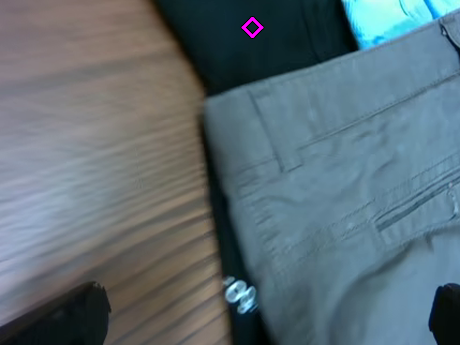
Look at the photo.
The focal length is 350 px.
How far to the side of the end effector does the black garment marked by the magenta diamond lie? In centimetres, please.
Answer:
left: 1.0
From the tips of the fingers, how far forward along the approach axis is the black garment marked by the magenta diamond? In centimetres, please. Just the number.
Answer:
13.7
